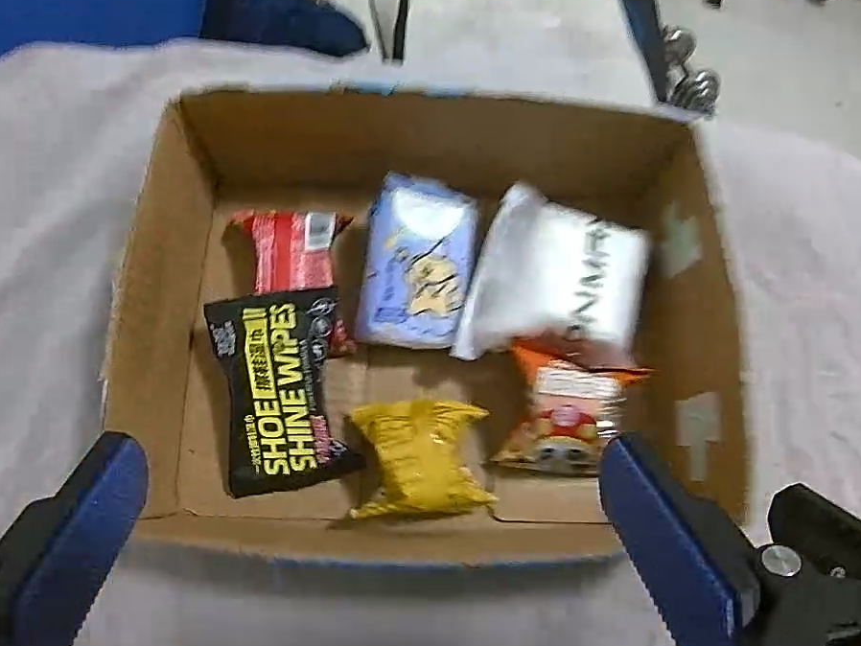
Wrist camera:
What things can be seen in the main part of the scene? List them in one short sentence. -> An open cardboard box on a pale cloth holds a red packet, a black shoe wipes packet, a light blue pack, a white package, a yellow packet and an orange packet, with two blue gripper fingers in front.
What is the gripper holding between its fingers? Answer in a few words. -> Nothing; the fingers are open
Looking at this photo, what's the depth of the red pack located at x=290, y=255 in cm? A rough figure will do. -> The depth is 37 centimetres.
Measure the straight-line distance from the orange snack bag located at x=564, y=407 to the thing located at x=559, y=285. (Unit: cm) A rough figure will do. -> About 7 centimetres.
depth check: the light-blue tissue pack located at x=414, y=261 vs the orange snack bag located at x=564, y=407, which is farther -> It would be the light-blue tissue pack.
If you measured the light-blue tissue pack located at x=414, y=261 with a tape, what would you get along its longest side in cm? A rough figure will do. -> Best guess, 11 centimetres.
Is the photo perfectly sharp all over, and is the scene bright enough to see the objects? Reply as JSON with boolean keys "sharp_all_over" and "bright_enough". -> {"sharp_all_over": false, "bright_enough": true}
